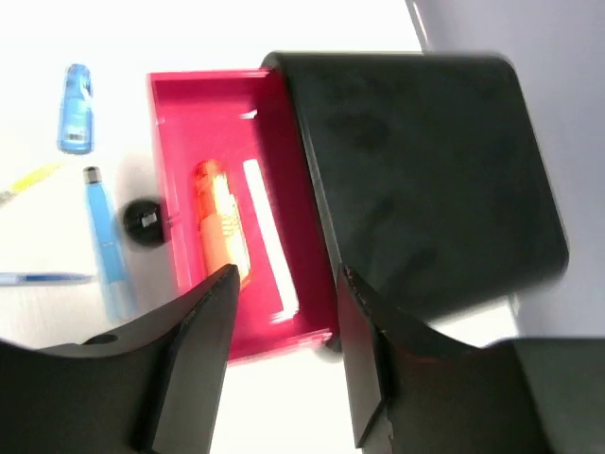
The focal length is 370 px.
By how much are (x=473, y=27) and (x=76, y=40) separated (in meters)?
0.450

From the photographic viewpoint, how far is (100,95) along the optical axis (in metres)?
0.350

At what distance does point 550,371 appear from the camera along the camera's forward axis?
3.2 centimetres

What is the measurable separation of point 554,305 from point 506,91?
0.307m

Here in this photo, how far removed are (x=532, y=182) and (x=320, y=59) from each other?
172mm

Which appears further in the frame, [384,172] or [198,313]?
[384,172]

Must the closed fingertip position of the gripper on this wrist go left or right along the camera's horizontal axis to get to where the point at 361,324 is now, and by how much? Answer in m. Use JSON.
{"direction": "right", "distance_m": 0.021}

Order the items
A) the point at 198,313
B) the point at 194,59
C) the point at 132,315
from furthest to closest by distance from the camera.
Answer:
the point at 194,59 > the point at 132,315 > the point at 198,313

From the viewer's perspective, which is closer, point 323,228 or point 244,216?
point 323,228

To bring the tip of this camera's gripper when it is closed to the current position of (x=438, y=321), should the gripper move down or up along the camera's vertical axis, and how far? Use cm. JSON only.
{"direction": "down", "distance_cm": 3.8}

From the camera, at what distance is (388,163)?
0.224 metres

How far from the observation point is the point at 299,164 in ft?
0.707

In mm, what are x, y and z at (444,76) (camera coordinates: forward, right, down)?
(253, 98, -108)

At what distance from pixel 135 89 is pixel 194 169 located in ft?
0.615

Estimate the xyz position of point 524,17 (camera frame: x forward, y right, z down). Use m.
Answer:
(0.401, 0.242, -0.236)

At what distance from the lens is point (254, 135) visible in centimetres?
25.4

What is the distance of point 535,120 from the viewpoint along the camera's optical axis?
1.362ft

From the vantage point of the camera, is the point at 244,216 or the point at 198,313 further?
the point at 244,216

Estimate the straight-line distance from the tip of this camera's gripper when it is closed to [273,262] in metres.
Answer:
0.094

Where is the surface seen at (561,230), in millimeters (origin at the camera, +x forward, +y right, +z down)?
(265, 187, -2)

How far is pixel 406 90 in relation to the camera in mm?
239

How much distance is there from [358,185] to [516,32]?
13.73 inches

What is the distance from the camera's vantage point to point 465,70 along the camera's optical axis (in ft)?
0.858

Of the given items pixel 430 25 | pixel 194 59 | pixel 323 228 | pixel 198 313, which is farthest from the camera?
pixel 430 25

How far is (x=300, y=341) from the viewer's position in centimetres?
21.9

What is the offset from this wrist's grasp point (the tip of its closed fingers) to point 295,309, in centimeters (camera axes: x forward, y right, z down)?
(8.9, 0.2, 3.3)

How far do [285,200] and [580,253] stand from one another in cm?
36.0
